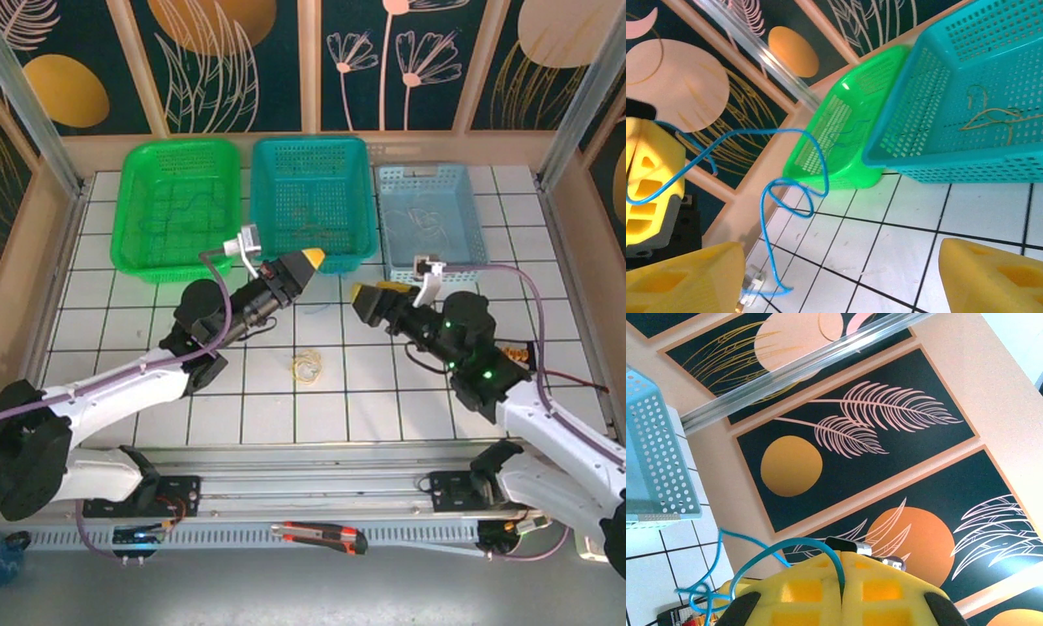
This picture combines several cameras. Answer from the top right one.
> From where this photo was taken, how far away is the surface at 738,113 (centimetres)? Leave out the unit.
78.2
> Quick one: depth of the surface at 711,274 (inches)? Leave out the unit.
2.9
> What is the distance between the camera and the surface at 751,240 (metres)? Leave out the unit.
0.772
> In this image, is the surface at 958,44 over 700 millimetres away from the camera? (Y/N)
N
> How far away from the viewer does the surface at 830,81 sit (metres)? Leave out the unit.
0.821
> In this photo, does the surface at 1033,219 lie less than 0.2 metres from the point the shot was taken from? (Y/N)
N
